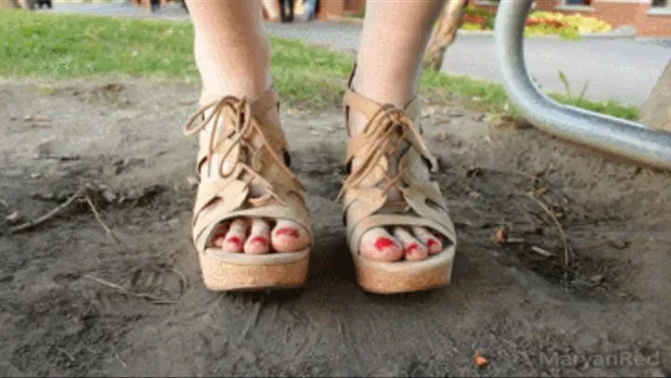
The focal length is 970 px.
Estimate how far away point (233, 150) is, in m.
0.891
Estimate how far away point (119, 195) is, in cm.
107.4
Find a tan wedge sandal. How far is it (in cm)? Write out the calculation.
Pixel: (387, 212)
Edges: (355, 66), (411, 290)
Size in the image = sqrt((411 - 355)^2 + (290 - 66)^2) = 231 px
Actual size ≈ 21.3 cm
Depth = focal length * actual size / size in the image = 970 * 21.3 / 231 = 89.4 cm
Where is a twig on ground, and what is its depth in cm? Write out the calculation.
Pixel: (129, 292)
Edges: (83, 275), (173, 302)
Size in the image = sqrt((173 - 83)^2 + (302 - 275)^2) = 94 px
Actual size ≈ 8.2 cm
Depth = focal length * actual size / size in the image = 970 * 8.2 / 94 = 84.6 cm
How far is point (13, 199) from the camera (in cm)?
104.4
